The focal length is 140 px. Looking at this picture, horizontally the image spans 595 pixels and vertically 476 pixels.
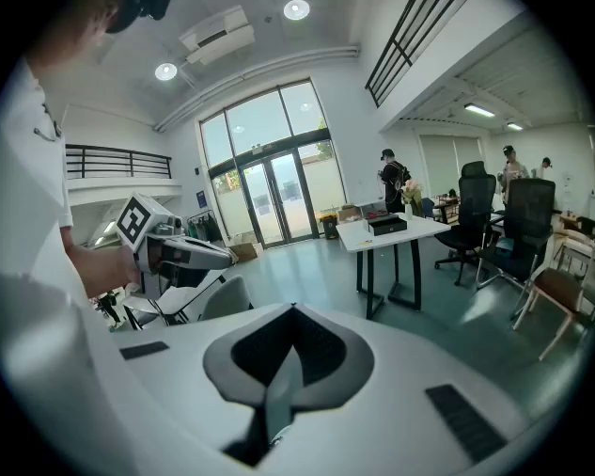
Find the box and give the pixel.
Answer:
[387, 224]

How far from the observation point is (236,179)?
3.579m

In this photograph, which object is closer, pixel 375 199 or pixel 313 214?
pixel 375 199

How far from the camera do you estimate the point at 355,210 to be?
3.001 m

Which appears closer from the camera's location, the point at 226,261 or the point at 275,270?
the point at 226,261

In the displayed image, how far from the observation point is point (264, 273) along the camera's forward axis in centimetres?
259.2

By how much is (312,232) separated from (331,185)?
1.349 meters

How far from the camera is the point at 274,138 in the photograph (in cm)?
321.6

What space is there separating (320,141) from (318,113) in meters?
0.834

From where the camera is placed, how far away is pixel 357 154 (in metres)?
2.961

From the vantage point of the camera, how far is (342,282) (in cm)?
173.6

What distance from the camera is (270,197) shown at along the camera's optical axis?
365.6 centimetres

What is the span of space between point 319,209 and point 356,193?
104.5cm

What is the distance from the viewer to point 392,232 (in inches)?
32.65

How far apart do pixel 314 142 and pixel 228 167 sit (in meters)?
2.408

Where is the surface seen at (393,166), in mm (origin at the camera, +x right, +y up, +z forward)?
(1578, 1174, 1909)

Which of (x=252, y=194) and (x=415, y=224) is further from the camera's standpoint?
(x=252, y=194)

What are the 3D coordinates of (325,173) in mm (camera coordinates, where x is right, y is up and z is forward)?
(734, 1672, 3438)
